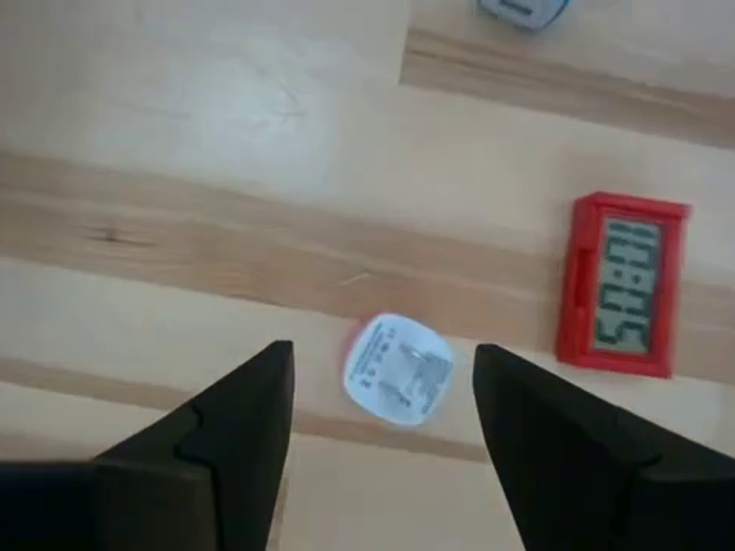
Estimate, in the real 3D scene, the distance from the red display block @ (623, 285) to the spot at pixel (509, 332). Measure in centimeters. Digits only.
4.3
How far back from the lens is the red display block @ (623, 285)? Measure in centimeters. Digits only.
18.0
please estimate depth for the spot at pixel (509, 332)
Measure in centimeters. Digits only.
18.8
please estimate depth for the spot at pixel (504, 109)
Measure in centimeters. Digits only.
19.2
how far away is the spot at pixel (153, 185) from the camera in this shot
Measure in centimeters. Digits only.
17.4
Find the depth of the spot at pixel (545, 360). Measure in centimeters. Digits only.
18.9
